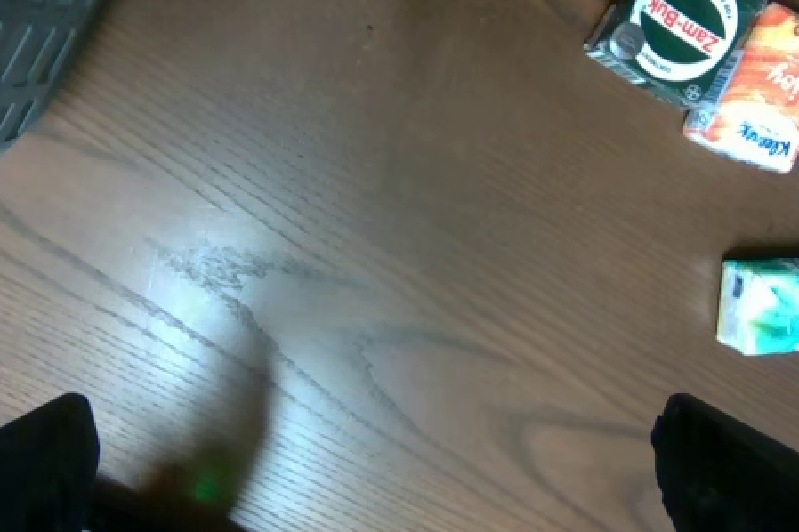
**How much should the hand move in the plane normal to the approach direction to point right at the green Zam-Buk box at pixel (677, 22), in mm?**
In the gripper's frame, pointing the fingers straight at the green Zam-Buk box at pixel (677, 22) calls for a shift of 154 mm to the right and 37 mm up.

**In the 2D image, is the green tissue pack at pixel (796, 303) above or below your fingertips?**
In the 2D image, the green tissue pack at pixel (796, 303) is above the fingertips.

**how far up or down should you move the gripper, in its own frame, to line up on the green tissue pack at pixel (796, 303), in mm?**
The up/down offset of the green tissue pack at pixel (796, 303) from the tool axis, in the end effector's frame, is 107 mm down.

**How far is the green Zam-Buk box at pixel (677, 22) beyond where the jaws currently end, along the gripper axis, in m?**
To be level with the green Zam-Buk box at pixel (677, 22), the gripper must still advance 0.233 m.

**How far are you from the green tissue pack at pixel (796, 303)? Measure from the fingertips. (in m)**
The green tissue pack at pixel (796, 303) is located 0.326 m from the end effector's fingertips.

